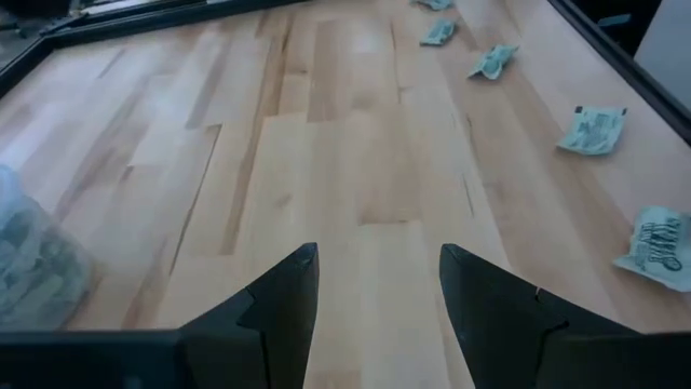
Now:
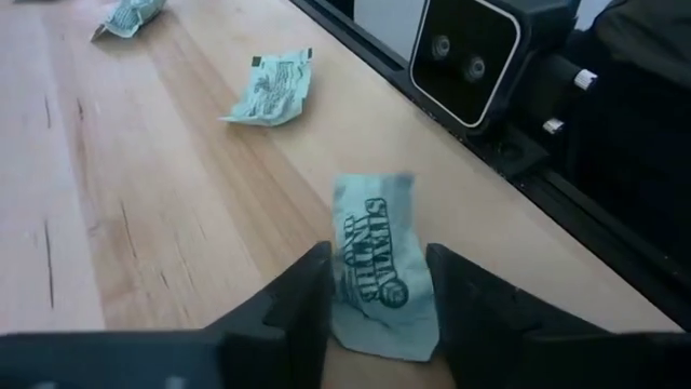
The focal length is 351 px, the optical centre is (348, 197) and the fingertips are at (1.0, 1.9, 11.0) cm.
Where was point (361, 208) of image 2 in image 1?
[661, 220]
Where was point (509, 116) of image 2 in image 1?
out of view
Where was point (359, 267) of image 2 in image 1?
[653, 245]
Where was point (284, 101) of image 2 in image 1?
[599, 141]
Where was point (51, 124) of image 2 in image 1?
[455, 125]
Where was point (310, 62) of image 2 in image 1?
[623, 118]
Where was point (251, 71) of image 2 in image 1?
[574, 116]
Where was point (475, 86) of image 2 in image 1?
out of view
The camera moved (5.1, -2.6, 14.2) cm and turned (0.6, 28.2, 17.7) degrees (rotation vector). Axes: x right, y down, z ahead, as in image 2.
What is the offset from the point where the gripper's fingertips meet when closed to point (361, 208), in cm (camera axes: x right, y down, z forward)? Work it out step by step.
In image 1: (661, 220)
Lens distortion: too large to triangulate
Depth by eye ≈ 10.3 cm
Right of the camera = (x - centre x) * depth / focal length = (361 - 348) * 10.3 / 351 = 0.4 cm
Down from the camera = (y - centre y) * depth / focal length = (208 - 197) * 10.3 / 351 = 0.3 cm
From the fingertips = (right, down, depth) - fingertips = (0.4, 0.3, 10.3) - (1.0, 1.9, 11.0) = (-0.6, -1.6, -0.7) cm
Between the fingers? maybe
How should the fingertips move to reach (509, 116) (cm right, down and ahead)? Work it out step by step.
In image 1: out of view, so can't triangulate
Depth by eye ≈ 12.9 cm
Right of the camera = (x - centre x) * depth / focal length = (509 - 348) * 12.9 / 351 = 5.9 cm
Down from the camera = (y - centre y) * depth / focal length = (116 - 197) * 12.9 / 351 = -3.0 cm
From the fingertips = (right, down, depth) - fingertips = (5.9, -3.0, 12.9) - (1.0, 1.9, 11.0) = (4.9, -4.9, 1.9) cm
Between the fingers? no
